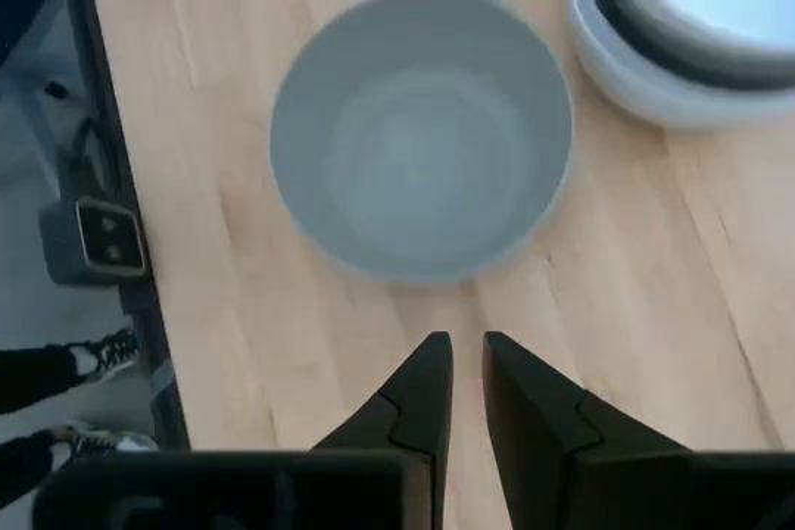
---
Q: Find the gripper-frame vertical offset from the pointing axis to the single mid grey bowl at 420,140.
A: In the eye-in-hand camera, the up/down gap between the gripper's aim and the single mid grey bowl at 420,140 is 0.025 m up.
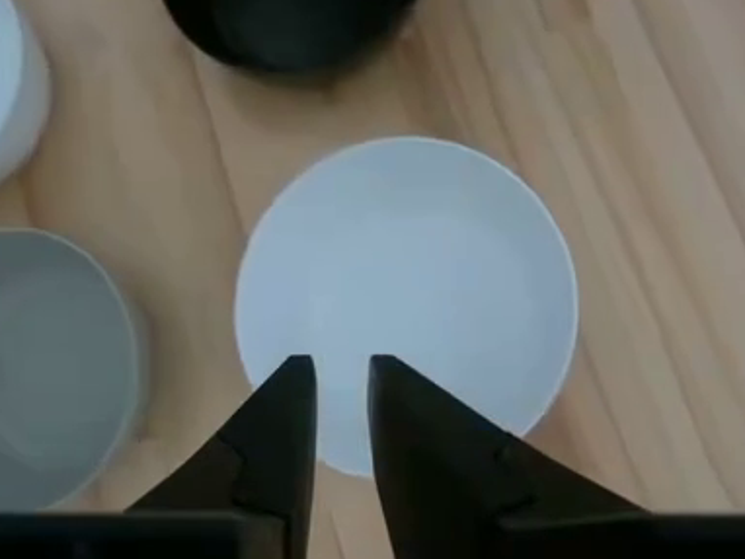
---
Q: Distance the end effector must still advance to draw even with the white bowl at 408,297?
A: The fingertips would draw even with the white bowl at 408,297 after a forward move of 0.225 m.
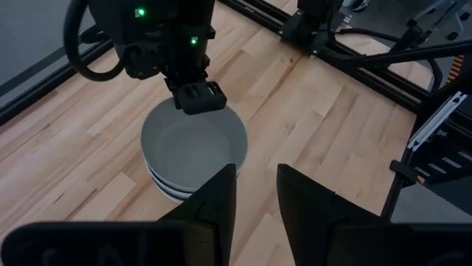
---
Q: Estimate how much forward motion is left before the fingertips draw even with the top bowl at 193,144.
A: The forward distance from the fingertips along the gripper's pointing direction to the top bowl at 193,144 is 0.284 m.
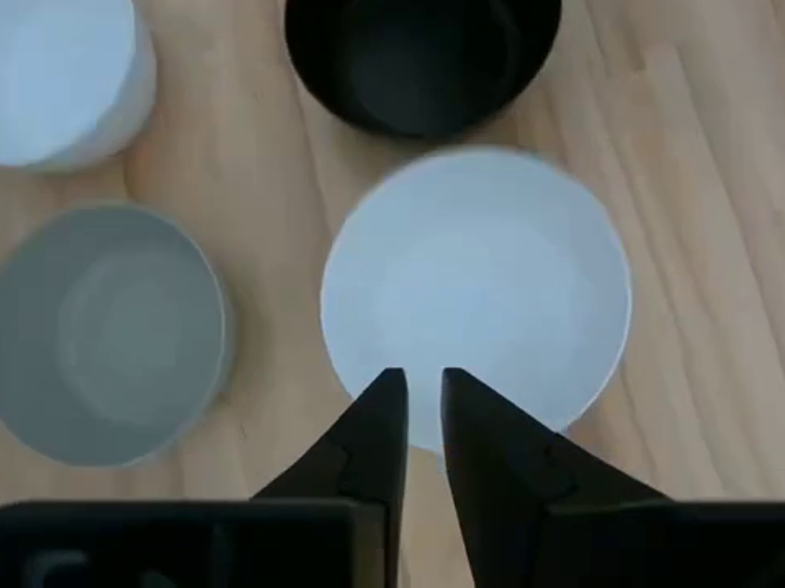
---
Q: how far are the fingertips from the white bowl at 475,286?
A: The gap between the jaw tips and the white bowl at 475,286 is about 0.217 m.
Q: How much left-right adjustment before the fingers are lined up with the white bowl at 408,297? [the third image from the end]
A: Measured sideways from the fingers, the position of the white bowl at 408,297 is 0.053 m right.
